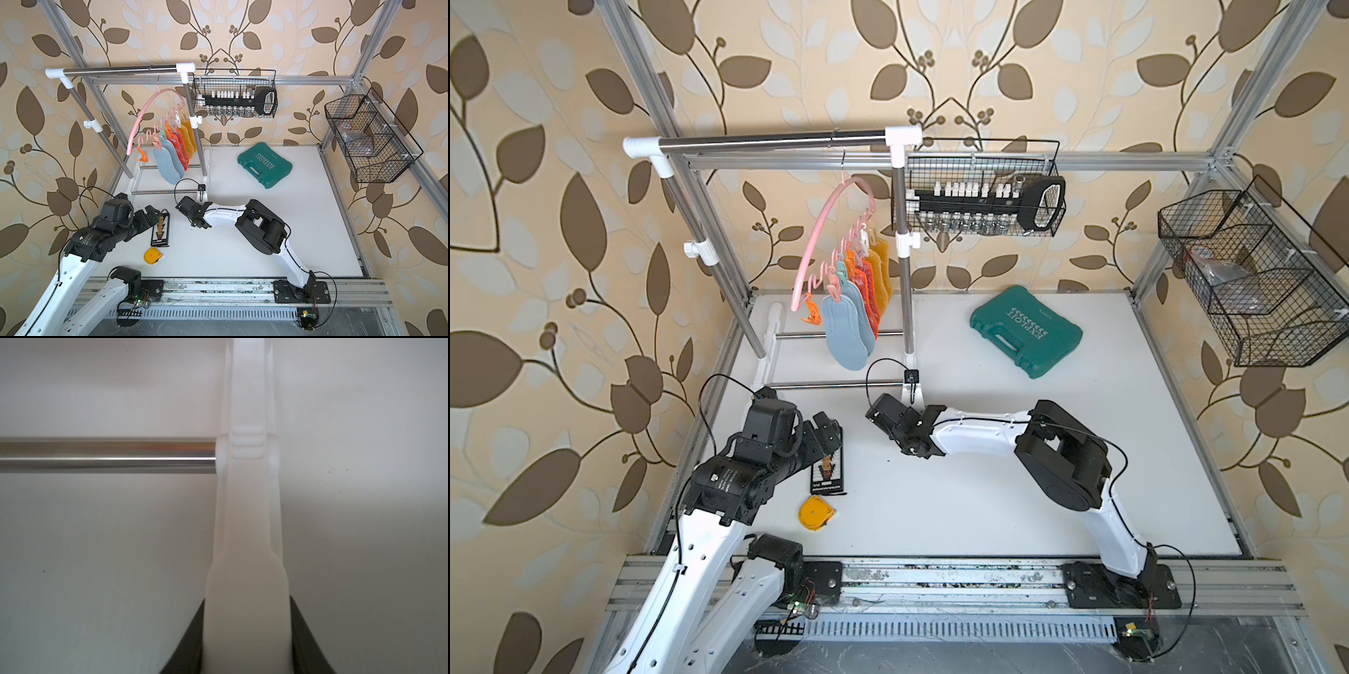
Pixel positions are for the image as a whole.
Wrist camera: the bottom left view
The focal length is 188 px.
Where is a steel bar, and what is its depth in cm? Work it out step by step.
Pixel: (88, 456)
Edge pixels: (93, 438), (93, 472)
Size in the image = 472 − 438 = 34 px
True size ≈ 2.4 cm
Distance from the camera = focal length × true size / size in the image = 188 × 2.4 / 34 = 13.3 cm
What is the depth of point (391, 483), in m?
0.126
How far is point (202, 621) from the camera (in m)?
0.070
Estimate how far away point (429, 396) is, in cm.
14.8
